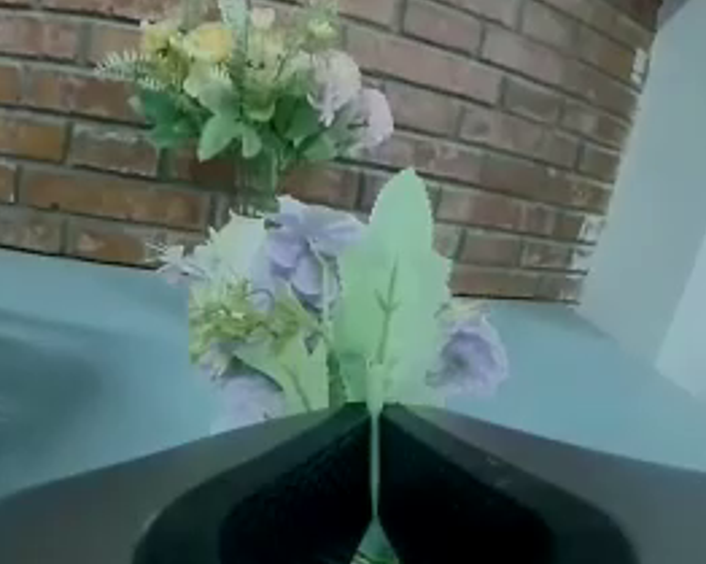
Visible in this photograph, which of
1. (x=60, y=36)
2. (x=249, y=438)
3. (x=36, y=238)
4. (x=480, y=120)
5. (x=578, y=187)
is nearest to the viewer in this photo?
(x=249, y=438)

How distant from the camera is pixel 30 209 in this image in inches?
16.62

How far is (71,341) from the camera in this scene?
0.334m

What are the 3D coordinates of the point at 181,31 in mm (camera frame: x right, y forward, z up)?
(-138, 268, 193)

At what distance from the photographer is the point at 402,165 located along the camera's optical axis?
1.710 ft

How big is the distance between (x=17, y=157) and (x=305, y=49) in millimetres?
383

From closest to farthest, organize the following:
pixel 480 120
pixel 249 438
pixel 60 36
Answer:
pixel 249 438 < pixel 60 36 < pixel 480 120

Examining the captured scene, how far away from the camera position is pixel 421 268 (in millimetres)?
124

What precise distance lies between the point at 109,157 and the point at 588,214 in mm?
740

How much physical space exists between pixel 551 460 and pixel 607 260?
72.4 cm

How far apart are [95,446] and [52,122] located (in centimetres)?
36.7

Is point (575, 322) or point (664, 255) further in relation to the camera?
point (575, 322)

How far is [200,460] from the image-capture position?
7.8cm

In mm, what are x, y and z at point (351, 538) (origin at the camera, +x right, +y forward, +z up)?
(-1, 106, -71)

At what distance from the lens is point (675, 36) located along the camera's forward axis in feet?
1.624

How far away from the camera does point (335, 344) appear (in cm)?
12.0

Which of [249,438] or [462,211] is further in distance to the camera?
[462,211]

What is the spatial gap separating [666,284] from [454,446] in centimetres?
66.4

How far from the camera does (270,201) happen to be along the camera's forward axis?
14.94 inches

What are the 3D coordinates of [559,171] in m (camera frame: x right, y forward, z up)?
(0.334, 0.593, 0.171)

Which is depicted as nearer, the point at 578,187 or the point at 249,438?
the point at 249,438

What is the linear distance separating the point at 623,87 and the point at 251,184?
634 mm

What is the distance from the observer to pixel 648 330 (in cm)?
57.9
